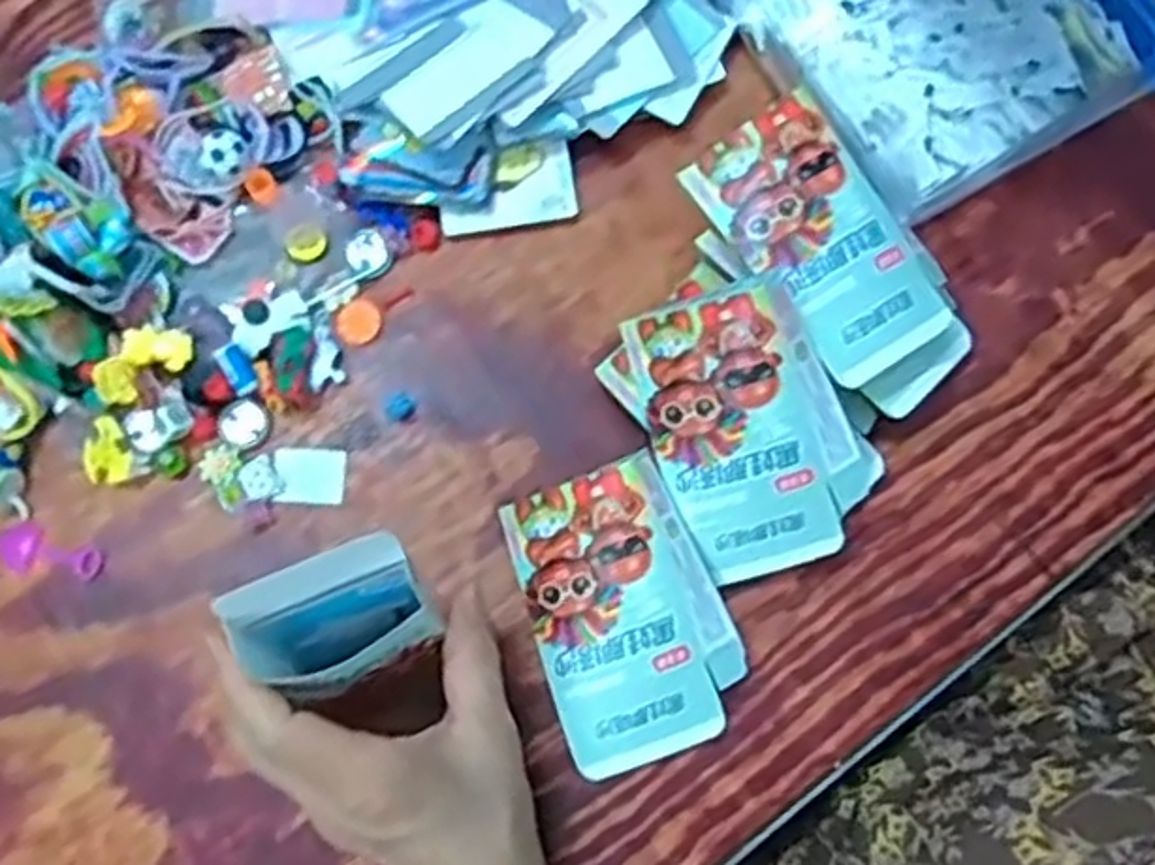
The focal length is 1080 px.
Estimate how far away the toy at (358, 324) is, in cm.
50.4
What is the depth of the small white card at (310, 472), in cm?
48.8
